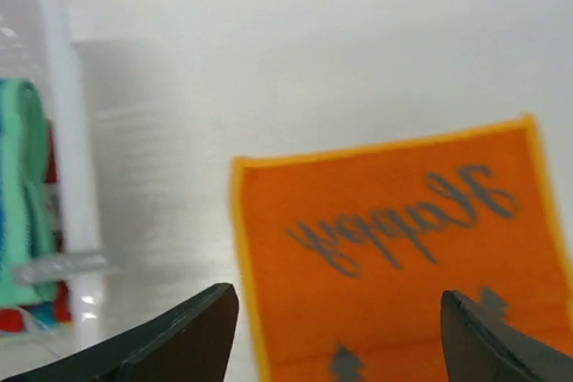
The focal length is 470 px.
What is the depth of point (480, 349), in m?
0.101
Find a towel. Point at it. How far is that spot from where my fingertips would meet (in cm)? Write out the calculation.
Where the fingertips would meet: pixel (336, 298), depth: about 14.9 cm
Towel: pixel (13, 235), depth: about 25.4 cm
Forward = object depth - fingertip depth = 25.4 - 14.9 = 10.5 cm
Right of the fingertips: about -18.0 cm
Down from the fingertips: about -2.2 cm
Straight-line distance = sqrt(forward^2 + right^2 + down^2) = sqrt(10.5^2 + (-18.0)^2 + (-2.2)^2) = 21.0 cm
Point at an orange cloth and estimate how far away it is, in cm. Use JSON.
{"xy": [356, 238], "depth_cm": 35.8}
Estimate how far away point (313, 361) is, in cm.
34.5
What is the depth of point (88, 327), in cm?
24.7
